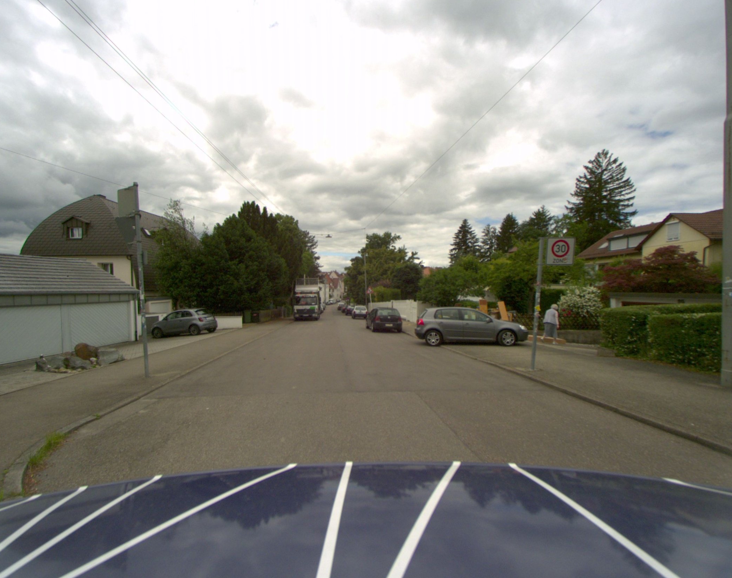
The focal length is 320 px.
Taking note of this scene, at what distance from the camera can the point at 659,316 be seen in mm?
8758

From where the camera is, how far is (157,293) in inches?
997

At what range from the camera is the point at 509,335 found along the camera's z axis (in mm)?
11654

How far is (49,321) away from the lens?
40.2ft

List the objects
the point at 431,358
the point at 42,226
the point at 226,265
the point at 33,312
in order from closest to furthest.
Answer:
the point at 431,358
the point at 33,312
the point at 226,265
the point at 42,226

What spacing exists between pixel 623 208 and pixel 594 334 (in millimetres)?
57369

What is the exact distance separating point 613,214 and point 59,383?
7823cm

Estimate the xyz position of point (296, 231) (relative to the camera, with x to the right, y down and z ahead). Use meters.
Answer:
(-13.52, -10.90, 60.72)

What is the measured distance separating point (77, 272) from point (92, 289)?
2.25 metres

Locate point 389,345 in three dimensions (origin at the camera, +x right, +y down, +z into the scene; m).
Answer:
(0.85, 2.20, 12.32)

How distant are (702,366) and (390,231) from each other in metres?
56.3

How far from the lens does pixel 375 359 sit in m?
9.11

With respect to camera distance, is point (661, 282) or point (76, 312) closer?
point (76, 312)

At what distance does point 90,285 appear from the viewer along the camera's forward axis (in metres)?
14.6

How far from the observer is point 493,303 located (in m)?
21.8

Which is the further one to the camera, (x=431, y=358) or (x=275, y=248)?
(x=275, y=248)

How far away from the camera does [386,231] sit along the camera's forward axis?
209ft

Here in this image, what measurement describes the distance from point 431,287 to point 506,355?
10963 millimetres

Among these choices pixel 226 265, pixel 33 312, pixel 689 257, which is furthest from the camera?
pixel 226 265

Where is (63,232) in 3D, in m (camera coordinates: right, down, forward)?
(-23.41, -4.33, 23.55)

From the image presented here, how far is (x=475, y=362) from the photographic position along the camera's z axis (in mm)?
8923

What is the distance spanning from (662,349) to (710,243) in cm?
3164

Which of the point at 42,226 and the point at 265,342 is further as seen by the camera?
the point at 42,226
